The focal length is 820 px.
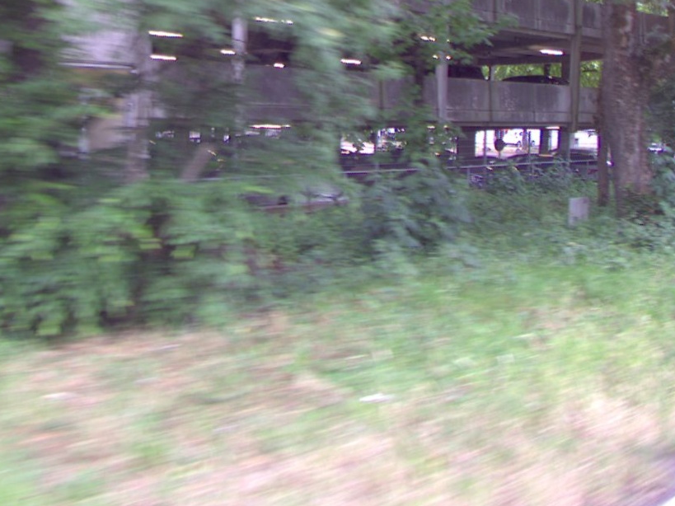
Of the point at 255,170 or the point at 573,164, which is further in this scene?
the point at 573,164

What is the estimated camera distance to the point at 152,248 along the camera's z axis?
6388 mm

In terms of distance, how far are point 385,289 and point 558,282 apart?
6.29 ft

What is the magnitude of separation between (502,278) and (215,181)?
3.52 m

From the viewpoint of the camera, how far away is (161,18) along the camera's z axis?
195 inches

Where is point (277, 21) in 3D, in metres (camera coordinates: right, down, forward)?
(-0.37, -1.37, 4.95)

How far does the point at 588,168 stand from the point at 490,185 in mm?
8403

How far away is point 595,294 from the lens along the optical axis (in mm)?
7930

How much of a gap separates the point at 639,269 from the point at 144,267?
5737mm

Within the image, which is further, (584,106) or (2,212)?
(584,106)

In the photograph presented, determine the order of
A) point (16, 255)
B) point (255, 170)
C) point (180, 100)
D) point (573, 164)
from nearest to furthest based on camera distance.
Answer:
point (16, 255) < point (255, 170) < point (180, 100) < point (573, 164)

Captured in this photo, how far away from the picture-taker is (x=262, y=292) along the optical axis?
9.22m

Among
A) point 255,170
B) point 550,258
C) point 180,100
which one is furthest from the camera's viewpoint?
point 550,258

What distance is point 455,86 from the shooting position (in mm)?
23748

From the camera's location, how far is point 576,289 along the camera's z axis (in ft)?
26.7

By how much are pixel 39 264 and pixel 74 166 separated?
85cm

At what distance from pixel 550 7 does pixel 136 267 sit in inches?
924

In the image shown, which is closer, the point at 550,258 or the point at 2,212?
the point at 2,212

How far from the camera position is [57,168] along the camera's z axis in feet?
21.9

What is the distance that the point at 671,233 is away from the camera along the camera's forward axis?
39.0ft

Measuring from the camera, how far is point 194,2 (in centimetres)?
525

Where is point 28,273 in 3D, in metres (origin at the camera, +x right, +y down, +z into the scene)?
(-2.24, 0.16, 5.72)

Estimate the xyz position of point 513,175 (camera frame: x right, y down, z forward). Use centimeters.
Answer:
(502, -222, 2500)
